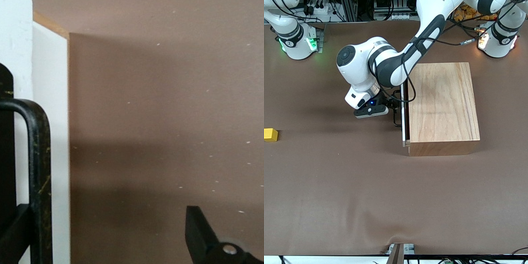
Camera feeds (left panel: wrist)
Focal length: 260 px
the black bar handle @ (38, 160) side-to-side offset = left: 3.6 cm
